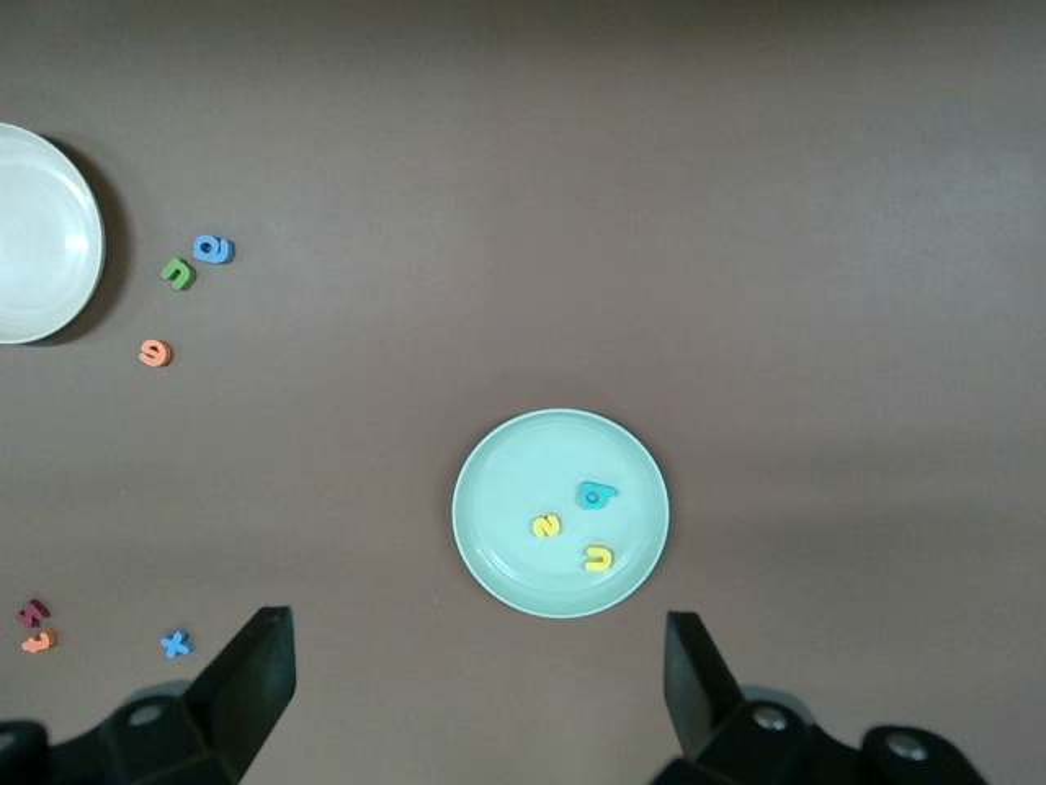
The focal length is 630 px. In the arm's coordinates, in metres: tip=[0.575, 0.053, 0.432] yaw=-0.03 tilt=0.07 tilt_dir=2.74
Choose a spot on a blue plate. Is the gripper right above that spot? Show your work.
Blue plate: at (561, 497)
Going straight down, the gripper lands at: (542, 419)
Offset right in the image ~ 0.017 m
Offset up in the image ~ -0.077 m
Image right, in the arm's axes = (cos(yaw), sin(yaw)) = (cos(-0.03), sin(-0.03)) = (1.000, -0.030)
Image up, in the arm's axes = (-sin(yaw), cos(yaw)) = (0.030, 1.000)
Move = offset right * image right + offset up * image up = 0.017 * (1.000, -0.030) + (-0.077) * (0.030, 1.000) = (0.015, -0.078) m
Goal = tip + move = (0.575, 0.053) + (0.015, -0.078) = (0.590, -0.025) m
Distance to move = sqrt(0.015**2 + (-0.078)**2) = 0.079 m
Lined up (within 0.02 m)? 0.079 >= 0.02, so no
